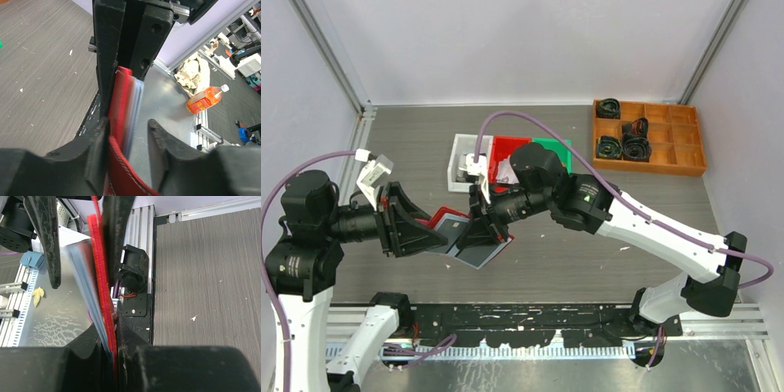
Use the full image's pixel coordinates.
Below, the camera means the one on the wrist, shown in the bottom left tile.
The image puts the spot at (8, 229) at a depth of 311 millimetres.
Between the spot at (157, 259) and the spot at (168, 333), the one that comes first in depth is the spot at (168, 333).
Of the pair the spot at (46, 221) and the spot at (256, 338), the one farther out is the spot at (256, 338).
